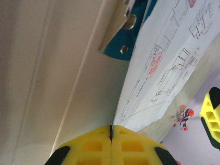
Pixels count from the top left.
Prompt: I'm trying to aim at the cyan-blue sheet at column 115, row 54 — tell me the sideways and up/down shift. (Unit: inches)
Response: 0.1 to the right and 1.9 up

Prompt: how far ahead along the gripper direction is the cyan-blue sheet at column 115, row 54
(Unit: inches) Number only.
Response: 0.3

